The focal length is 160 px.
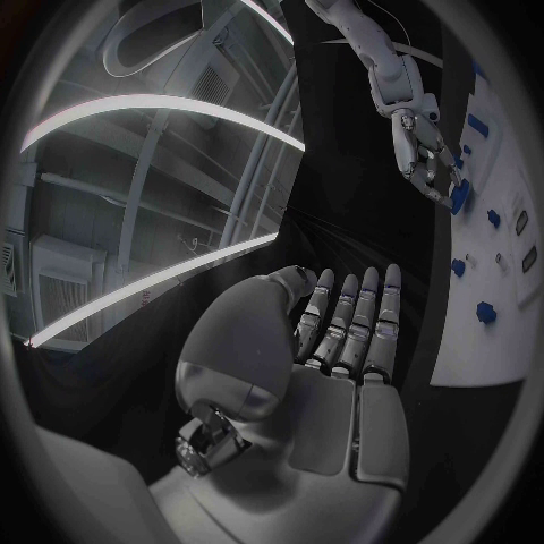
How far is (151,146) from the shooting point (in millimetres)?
1103

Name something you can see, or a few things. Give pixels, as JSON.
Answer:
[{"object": "gear", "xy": [458, 198]}]

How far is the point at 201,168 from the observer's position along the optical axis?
75.70 inches

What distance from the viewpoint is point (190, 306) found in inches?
28.12

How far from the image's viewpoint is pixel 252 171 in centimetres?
252.7

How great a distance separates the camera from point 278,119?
2.266 m

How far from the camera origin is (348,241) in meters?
1.073

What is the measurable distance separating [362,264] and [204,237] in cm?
237.7

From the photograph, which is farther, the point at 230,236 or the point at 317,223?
the point at 230,236

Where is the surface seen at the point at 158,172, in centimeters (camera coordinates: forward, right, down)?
(146.4, -144.8, -99.5)

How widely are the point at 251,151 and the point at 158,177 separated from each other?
1652 millimetres

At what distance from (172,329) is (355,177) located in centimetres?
145.9

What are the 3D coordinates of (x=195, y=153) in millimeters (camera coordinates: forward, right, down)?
(1766, -1101, -1329)

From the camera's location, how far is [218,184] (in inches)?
84.73

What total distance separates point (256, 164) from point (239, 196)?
0.577 meters

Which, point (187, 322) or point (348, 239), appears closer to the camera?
point (187, 322)

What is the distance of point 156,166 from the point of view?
52.93 inches

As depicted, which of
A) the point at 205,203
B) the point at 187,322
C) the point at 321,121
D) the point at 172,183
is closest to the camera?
the point at 187,322
